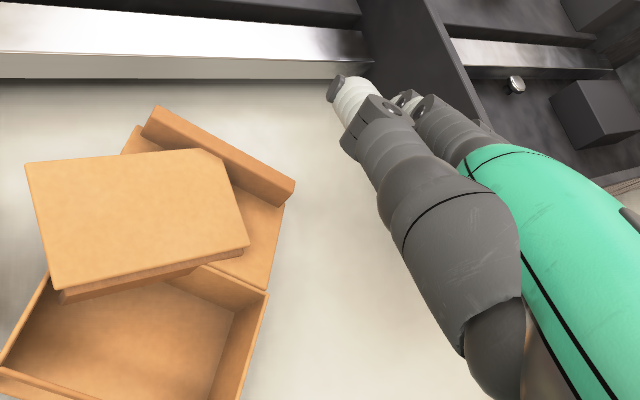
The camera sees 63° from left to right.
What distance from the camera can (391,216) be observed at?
12.7 cm

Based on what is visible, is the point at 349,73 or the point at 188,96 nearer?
the point at 188,96

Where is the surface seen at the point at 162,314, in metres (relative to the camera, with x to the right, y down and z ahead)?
(-0.109, 0.079, 0.362)

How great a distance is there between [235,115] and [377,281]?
7.81 inches

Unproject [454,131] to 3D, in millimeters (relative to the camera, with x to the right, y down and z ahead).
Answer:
(39, -20, 152)

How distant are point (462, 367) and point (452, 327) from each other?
43.2 centimetres

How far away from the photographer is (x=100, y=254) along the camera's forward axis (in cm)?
30.0

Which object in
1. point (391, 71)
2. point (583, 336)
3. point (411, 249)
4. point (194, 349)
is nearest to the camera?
point (583, 336)

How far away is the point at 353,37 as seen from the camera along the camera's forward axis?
0.526 meters

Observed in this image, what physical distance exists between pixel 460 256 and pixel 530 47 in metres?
0.723

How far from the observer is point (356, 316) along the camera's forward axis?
1.491 feet

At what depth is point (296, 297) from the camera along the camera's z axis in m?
0.430

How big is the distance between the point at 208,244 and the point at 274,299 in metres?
0.101

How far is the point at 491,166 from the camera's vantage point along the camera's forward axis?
0.398ft

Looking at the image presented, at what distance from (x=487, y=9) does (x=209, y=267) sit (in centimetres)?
54.1

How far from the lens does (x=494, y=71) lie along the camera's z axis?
0.676m

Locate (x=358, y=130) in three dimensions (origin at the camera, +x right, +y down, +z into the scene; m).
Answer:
(0.011, -0.020, 0.154)

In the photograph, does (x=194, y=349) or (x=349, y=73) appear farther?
(x=349, y=73)

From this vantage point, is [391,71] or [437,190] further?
[391,71]

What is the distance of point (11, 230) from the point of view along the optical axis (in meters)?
0.336

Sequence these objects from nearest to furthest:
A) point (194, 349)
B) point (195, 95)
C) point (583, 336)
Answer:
1. point (583, 336)
2. point (194, 349)
3. point (195, 95)

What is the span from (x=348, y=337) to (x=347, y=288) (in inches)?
1.68

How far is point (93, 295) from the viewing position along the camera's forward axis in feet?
1.006
